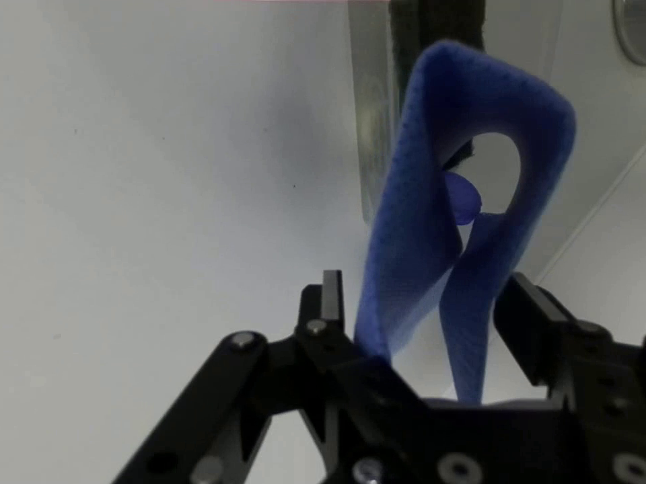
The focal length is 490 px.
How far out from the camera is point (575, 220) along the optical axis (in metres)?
0.509

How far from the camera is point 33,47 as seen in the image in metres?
0.184

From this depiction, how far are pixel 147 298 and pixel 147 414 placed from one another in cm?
7.7

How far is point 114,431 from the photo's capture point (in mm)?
277

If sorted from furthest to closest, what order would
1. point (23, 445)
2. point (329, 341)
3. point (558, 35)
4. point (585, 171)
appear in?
point (585, 171), point (558, 35), point (23, 445), point (329, 341)

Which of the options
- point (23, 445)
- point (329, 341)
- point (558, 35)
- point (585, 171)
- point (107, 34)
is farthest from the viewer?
point (585, 171)

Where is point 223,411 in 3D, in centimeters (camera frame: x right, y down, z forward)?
(-1.9, 3.2, 9.4)

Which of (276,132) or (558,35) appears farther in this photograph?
(558,35)

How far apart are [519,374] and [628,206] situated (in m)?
0.213

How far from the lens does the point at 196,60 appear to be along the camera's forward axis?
0.714 feet

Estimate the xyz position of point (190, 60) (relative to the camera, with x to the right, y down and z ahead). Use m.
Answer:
(-0.057, -0.079, 0.216)

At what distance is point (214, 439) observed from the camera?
8.7 centimetres

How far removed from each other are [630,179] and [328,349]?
53.3 centimetres

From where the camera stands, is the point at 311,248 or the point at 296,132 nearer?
the point at 296,132

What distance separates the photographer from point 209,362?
0.360 ft

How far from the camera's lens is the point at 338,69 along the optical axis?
26.0cm

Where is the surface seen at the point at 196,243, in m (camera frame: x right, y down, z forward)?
(-0.065, 0.001, 0.256)

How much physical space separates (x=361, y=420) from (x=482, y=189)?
0.319 metres

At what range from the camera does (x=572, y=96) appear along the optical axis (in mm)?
403

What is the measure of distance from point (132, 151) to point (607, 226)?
0.484 metres

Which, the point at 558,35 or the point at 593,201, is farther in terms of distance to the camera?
the point at 593,201

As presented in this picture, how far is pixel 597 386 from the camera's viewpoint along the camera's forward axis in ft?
0.318
